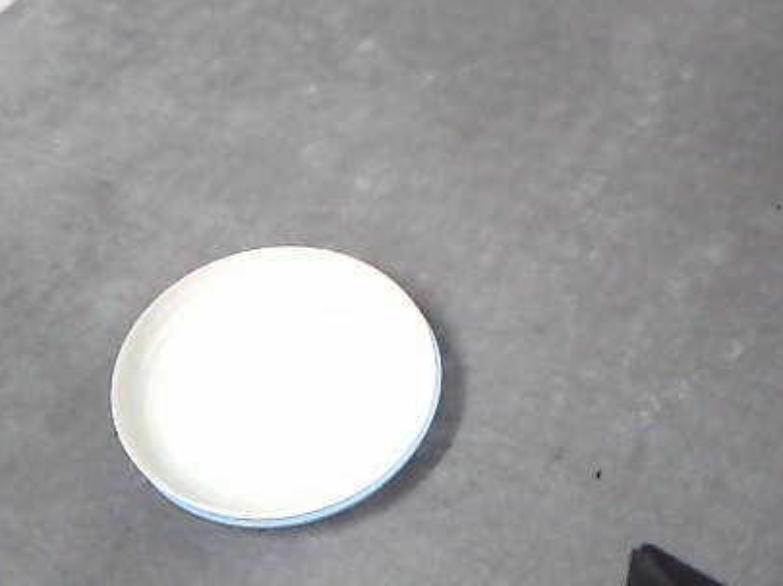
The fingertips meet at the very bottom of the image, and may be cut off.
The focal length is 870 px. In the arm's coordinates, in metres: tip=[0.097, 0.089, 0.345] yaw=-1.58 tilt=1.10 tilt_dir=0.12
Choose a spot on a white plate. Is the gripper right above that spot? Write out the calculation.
White plate: pixel (277, 380)
Going straight down, the gripper lands: below the picture
Error right in the picture: about -0.095 m
Error up in the picture: about 0.302 m
Picture right, in the arm's axes = (cos(yaw), sin(yaw)) = (cos(-1.58), sin(-1.58)) = (-0.009, -1.000)
Picture up, in the arm's axes = (-sin(yaw), cos(yaw)) = (1.000, -0.009)
Move = error right * picture right + error up * picture up = -0.095 * (-0.009, -1.000) + 0.302 * (1.000, -0.009) = (0.303, 0.092) m
New position = tip + move = (0.097, 0.089) + (0.303, 0.092) = (0.400, 0.181) m
Length of the move = sqrt(0.303^2 + 0.092^2) = 0.317 m
Lined up (within 0.02 m)? 0.317 >= 0.02, so no
